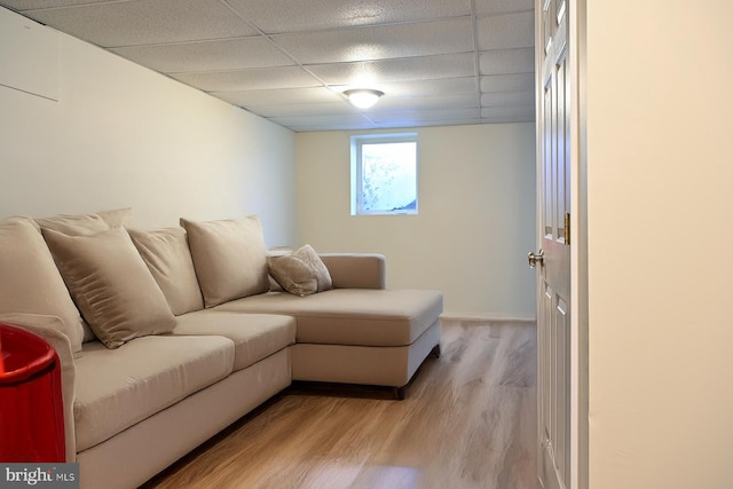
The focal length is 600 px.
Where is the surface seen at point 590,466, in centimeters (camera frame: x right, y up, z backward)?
(44, -44, -118)

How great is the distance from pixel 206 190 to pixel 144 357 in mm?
2314

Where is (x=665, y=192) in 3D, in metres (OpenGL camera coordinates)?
(0.57, 0.10, -1.14)

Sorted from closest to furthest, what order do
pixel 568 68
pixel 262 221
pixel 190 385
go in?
pixel 568 68, pixel 190 385, pixel 262 221

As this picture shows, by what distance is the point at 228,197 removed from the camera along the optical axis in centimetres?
457

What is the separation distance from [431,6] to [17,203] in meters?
2.03

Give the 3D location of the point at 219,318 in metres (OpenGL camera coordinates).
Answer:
(-0.72, -0.36, -2.95)

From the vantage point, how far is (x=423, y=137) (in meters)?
5.76

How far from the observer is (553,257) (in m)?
1.69

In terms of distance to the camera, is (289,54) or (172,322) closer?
(172,322)

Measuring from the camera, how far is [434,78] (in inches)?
153

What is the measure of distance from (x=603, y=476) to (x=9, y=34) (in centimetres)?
284

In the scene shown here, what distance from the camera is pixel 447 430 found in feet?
8.70

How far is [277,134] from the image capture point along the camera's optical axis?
5.56 m

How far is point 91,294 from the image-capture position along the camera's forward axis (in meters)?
2.33

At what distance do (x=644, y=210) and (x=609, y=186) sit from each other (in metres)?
0.08

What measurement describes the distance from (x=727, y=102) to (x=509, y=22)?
190 cm

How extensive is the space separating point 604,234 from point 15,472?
113 cm

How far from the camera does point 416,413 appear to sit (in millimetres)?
2881

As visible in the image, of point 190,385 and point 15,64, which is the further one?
point 15,64

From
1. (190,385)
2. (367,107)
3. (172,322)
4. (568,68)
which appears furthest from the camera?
(367,107)

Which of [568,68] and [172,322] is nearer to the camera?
[568,68]

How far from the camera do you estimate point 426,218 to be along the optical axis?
5.78m
